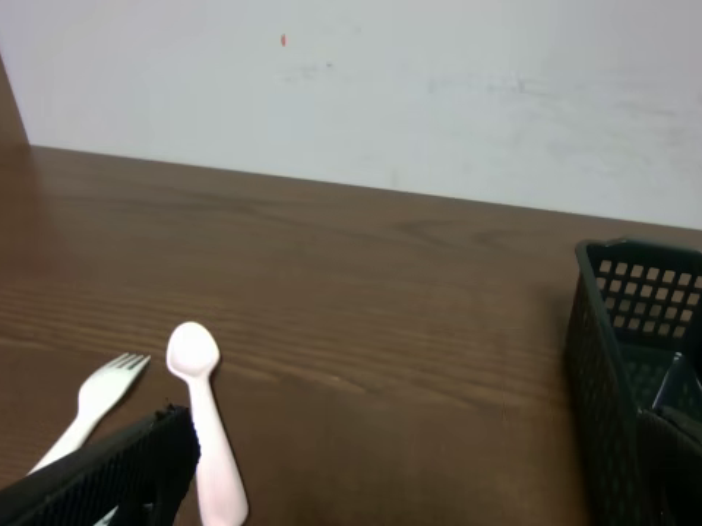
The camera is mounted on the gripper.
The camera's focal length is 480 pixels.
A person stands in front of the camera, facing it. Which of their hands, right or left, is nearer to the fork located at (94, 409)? Right.
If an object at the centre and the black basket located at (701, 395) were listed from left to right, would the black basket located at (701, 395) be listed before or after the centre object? After.
